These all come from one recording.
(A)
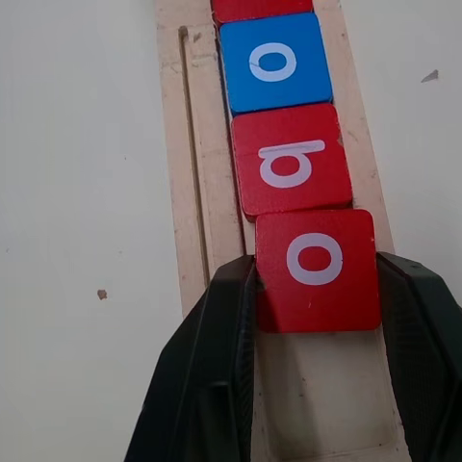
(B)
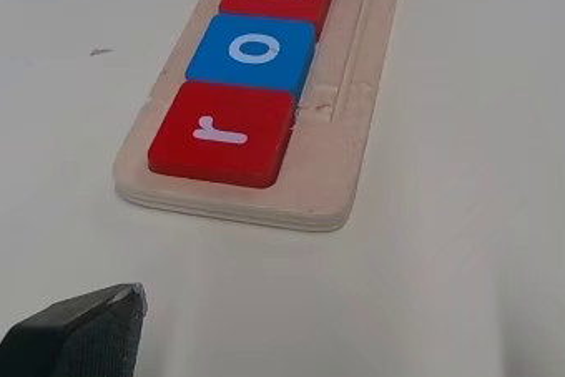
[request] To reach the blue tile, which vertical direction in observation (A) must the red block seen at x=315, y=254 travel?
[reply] up
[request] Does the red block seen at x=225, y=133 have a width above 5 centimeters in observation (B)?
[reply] no
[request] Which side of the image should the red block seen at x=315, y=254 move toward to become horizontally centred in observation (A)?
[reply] left
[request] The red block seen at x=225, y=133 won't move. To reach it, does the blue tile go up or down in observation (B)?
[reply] down
